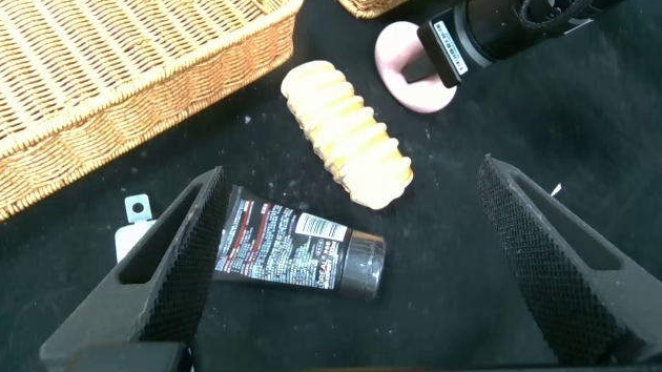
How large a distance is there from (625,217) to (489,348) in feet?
0.73

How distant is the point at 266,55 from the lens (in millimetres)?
304

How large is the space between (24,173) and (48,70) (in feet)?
0.35

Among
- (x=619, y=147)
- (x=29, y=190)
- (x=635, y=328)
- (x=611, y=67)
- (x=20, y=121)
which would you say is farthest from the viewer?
(x=611, y=67)

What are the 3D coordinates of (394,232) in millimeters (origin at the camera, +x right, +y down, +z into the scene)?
(55, 41, 298)

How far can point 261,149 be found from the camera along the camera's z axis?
0.30 metres

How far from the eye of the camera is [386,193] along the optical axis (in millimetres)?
281

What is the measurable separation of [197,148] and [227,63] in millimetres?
75

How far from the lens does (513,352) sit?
11.13 inches

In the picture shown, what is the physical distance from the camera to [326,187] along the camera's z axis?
299mm

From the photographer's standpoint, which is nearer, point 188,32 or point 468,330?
point 468,330

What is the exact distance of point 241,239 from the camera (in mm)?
258

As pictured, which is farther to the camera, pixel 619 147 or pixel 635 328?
pixel 619 147

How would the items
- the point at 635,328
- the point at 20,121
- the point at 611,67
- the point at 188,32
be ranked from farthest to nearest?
the point at 611,67 → the point at 188,32 → the point at 20,121 → the point at 635,328

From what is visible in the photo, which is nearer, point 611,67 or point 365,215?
point 365,215

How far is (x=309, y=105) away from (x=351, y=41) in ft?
0.40

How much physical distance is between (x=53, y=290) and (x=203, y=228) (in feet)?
0.70

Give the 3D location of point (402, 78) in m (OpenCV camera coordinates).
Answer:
(0.069, -0.103, 0.326)

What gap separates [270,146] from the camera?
11.86 inches

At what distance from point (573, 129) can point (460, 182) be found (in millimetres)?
172

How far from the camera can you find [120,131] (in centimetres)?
24.8

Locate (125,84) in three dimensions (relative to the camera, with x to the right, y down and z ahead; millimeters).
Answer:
(-135, -67, 219)

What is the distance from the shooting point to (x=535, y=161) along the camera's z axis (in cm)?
36.1
